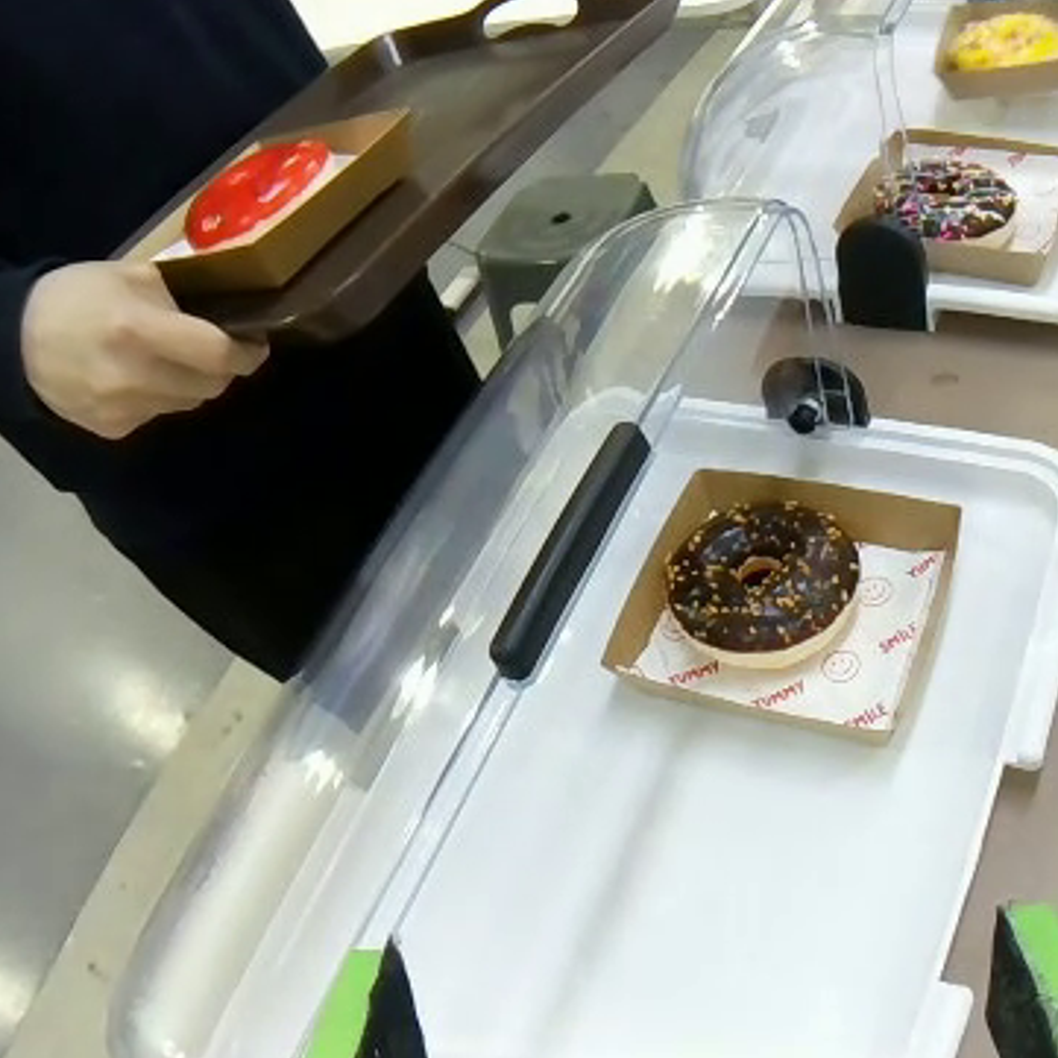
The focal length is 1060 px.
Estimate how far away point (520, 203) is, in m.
1.786
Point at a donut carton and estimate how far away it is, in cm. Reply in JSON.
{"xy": [848, 687], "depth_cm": 48.1}
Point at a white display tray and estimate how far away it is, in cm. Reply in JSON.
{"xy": [672, 912], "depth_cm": 44.0}
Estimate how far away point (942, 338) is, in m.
0.611
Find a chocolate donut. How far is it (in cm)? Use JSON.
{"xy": [757, 584], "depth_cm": 49.4}
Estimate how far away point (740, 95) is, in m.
0.580
